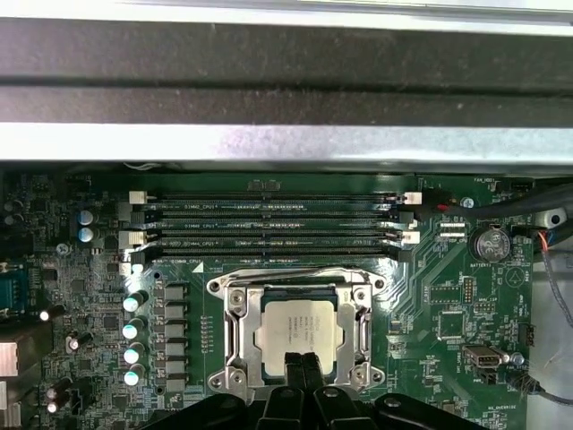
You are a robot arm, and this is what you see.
Can you tell if the green motherboard at (430, 313) is more than 10 cm away from the camera?
1: No 2: Yes
2
What's the depth to the round coin battery at (490, 243)?
1: 20.4 cm 2: 13.5 cm
1
how far away is the cpu cover at (237, 327) from the camera in this shot
1: 19.7 cm 2: 10.1 cm 3: 5.2 cm 4: 38.2 cm
1
